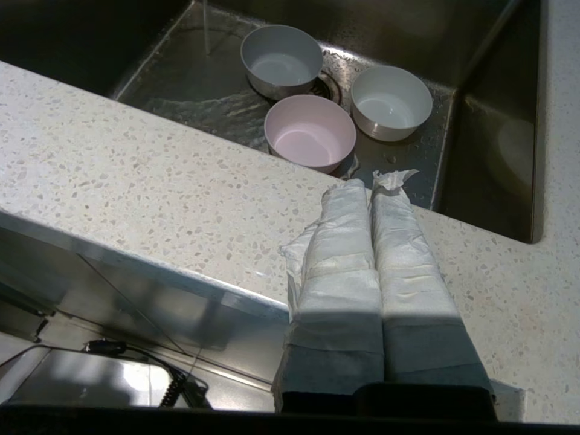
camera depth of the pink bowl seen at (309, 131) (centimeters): 56
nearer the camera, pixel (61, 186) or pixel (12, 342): pixel (61, 186)
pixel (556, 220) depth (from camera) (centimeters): 26
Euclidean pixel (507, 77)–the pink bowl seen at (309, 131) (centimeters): 26
